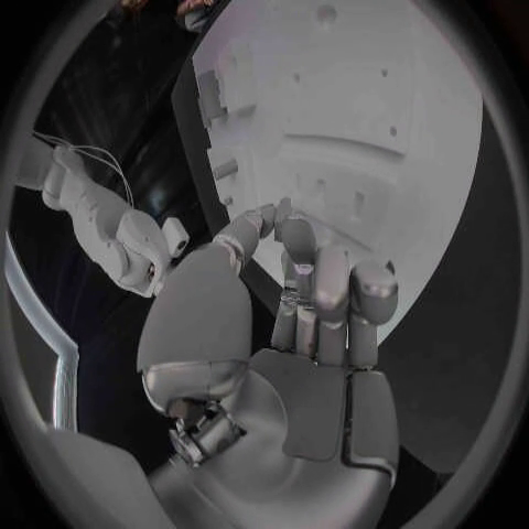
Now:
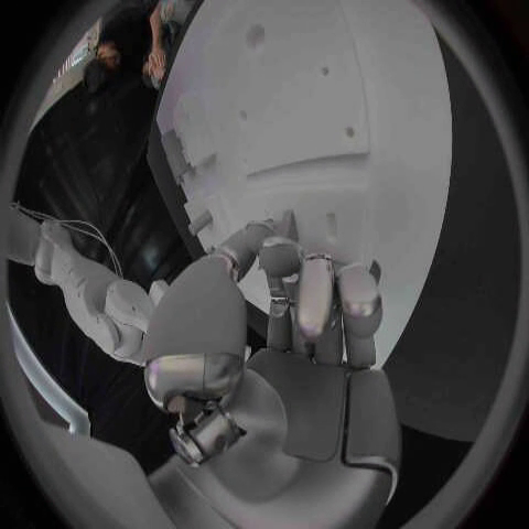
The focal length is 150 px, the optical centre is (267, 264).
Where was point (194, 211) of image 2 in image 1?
[217, 157]
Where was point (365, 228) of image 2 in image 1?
[387, 218]
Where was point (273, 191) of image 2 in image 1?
[310, 157]
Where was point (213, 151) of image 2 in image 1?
[253, 102]
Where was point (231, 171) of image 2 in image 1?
[269, 127]
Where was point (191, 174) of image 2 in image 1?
[222, 120]
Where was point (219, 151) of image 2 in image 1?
[260, 104]
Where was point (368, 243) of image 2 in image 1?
[386, 233]
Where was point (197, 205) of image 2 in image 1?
[223, 152]
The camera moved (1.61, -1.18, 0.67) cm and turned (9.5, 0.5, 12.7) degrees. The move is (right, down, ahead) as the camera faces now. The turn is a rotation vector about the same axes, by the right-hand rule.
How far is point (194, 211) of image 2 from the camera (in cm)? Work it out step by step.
Match in image 1: (217, 157)
Lens distortion: too large to triangulate
Depth: about 26.1 cm
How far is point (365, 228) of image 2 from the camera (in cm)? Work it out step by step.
Match in image 1: (387, 218)
Lens distortion: too large to triangulate
Depth: about 8.7 cm
